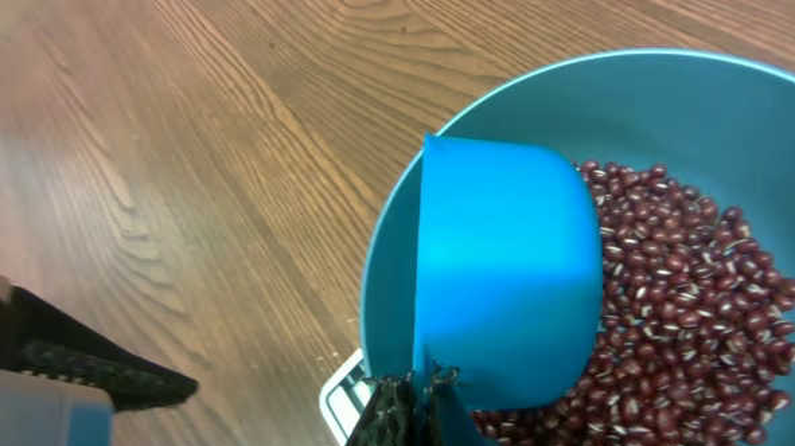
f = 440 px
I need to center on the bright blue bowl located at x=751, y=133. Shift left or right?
Should be right.
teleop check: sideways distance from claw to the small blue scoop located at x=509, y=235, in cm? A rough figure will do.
From here, 2 cm right.
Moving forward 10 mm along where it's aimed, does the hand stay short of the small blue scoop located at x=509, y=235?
Yes.
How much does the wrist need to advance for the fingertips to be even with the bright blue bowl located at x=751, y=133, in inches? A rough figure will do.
3 in ahead.
